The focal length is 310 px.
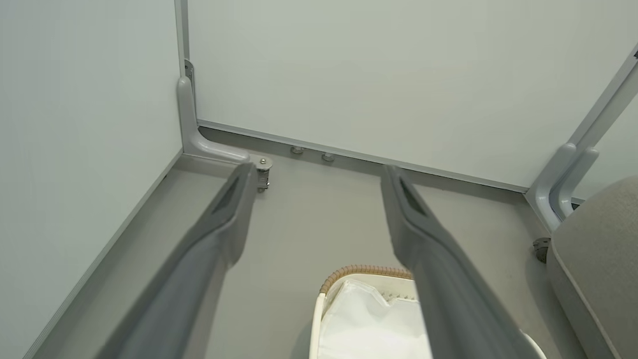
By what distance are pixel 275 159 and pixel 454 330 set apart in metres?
0.915

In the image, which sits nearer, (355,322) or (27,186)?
(27,186)

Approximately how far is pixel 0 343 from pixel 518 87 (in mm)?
1053

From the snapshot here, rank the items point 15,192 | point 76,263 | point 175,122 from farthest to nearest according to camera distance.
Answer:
1. point 175,122
2. point 76,263
3. point 15,192

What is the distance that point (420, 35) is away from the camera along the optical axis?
27.88 inches

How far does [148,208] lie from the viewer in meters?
0.728

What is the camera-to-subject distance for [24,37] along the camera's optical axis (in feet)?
0.973

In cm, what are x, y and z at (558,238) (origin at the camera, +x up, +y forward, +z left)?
(-13.0, 67.8, -52.9)

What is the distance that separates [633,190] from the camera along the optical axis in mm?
556

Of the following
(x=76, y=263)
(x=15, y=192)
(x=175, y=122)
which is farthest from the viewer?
(x=175, y=122)

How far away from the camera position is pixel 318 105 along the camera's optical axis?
0.835 meters

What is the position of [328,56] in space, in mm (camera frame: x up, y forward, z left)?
(304, 756, -25)

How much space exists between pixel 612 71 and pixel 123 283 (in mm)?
1173

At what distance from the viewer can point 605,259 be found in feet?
1.827

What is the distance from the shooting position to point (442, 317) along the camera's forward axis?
73mm

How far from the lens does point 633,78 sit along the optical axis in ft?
2.367

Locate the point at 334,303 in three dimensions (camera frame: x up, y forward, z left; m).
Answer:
(-0.199, 0.499, -0.027)

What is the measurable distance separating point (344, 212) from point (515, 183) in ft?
1.741

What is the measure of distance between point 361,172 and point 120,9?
735 millimetres

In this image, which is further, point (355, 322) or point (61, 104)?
point (355, 322)

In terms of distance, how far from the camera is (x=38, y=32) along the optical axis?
1.022 ft

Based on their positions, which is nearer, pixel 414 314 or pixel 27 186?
pixel 27 186

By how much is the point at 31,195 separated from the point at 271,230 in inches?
18.56
